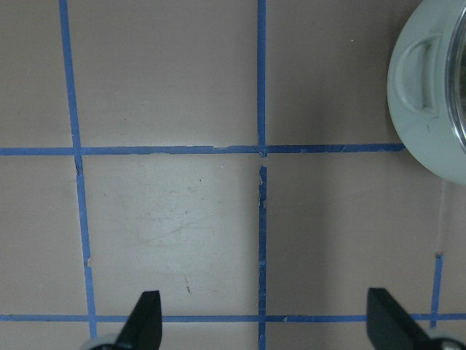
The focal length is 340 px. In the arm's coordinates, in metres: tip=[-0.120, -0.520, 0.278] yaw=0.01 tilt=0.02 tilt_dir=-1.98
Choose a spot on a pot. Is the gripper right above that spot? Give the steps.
Pot: pixel (425, 87)
Where the gripper would land: (247, 192)
Error right in the image ≈ 0.161 m
Error up in the image ≈ 0.114 m
Image right, in the arm's axes = (cos(yaw), sin(yaw)) = (cos(0.01), sin(0.01)) = (1.000, 0.010)
Image up, in the arm's axes = (-sin(yaw), cos(yaw)) = (-0.010, 1.000)
Move = error right × image right + error up × image up = 0.161 × (1.000, 0.010) + 0.114 × (-0.010, 1.000) = (0.160, 0.116) m
Target = tip + move = (-0.120, -0.520) + (0.160, 0.116) = (0.040, -0.404) m
Length of the move = √(0.160² + 0.116²) = 0.198 m
Lined up (within 0.02 m)? 0.198 ≥ 0.02, so no
